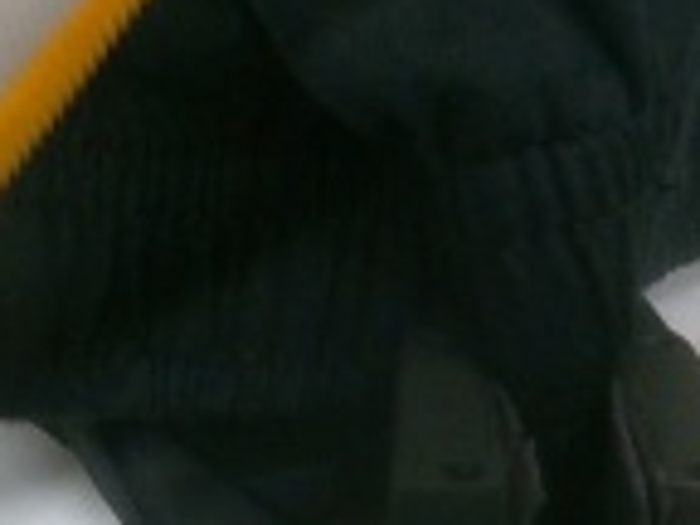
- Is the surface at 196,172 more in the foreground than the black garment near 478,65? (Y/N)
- N
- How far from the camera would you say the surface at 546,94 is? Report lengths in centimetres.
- It's 9.1 centimetres away.
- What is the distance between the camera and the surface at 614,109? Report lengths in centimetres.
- I'd estimate 9.2 centimetres.
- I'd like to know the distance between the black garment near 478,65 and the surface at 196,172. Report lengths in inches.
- I'd say 1.6 inches.
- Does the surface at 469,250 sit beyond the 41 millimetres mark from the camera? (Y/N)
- Y
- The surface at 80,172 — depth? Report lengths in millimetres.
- 118 millimetres from the camera.
